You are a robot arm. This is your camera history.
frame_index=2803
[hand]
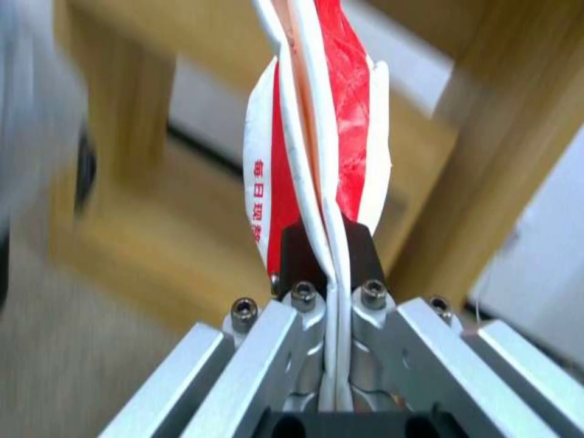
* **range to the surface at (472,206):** 42.4 centimetres
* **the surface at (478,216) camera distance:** 42.3 centimetres
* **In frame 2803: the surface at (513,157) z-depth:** 38.1 centimetres
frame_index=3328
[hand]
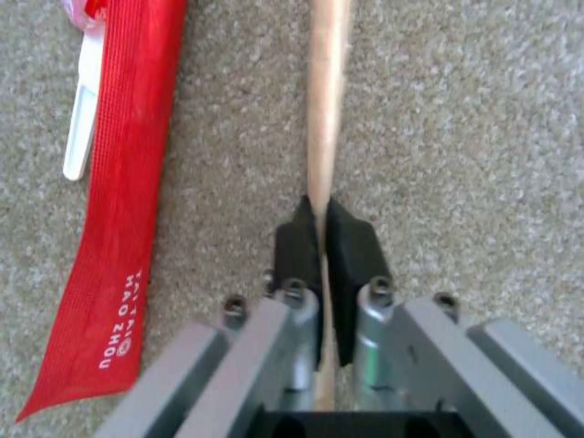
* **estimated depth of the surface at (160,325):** 14.6 centimetres
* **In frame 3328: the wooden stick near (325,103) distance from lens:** 12.8 centimetres
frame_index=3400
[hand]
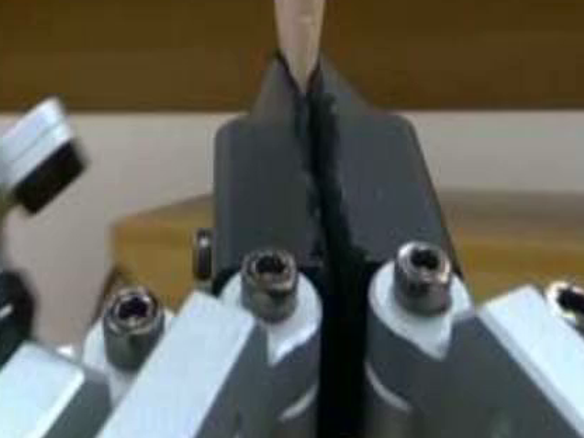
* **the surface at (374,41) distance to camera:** 81.5 centimetres
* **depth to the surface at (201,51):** 90.0 centimetres
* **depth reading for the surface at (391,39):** 80.9 centimetres
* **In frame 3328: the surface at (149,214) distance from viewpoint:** 13.3 centimetres
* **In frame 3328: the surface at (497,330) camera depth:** 7.5 centimetres
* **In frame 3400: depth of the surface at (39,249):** 128.1 centimetres
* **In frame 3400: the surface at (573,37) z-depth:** 75.6 centimetres
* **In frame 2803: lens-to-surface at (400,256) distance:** 55.0 centimetres
